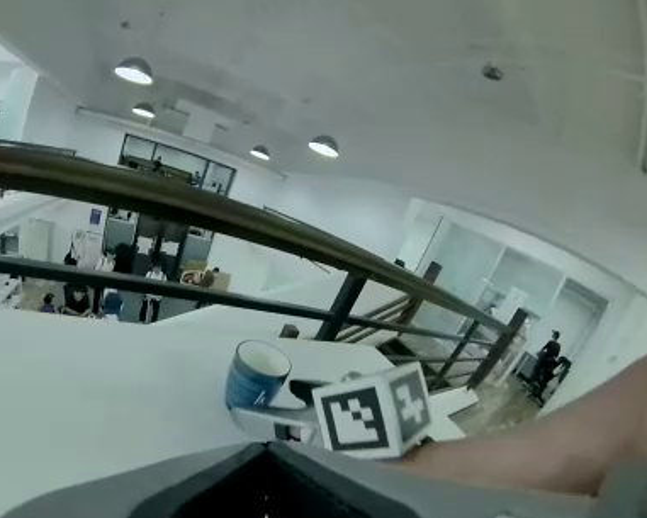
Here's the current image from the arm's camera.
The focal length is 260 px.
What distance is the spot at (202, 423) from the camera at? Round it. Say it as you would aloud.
twenty-six centimetres
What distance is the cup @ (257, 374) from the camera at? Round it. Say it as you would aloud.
twenty-nine centimetres
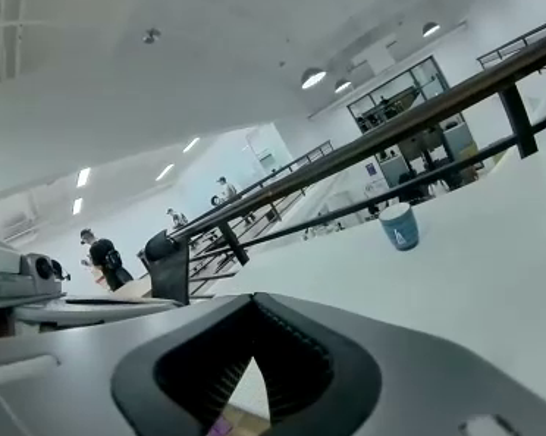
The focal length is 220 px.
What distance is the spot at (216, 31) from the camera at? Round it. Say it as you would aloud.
two hundred fifty-five centimetres
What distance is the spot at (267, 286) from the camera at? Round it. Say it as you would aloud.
seventy-three centimetres
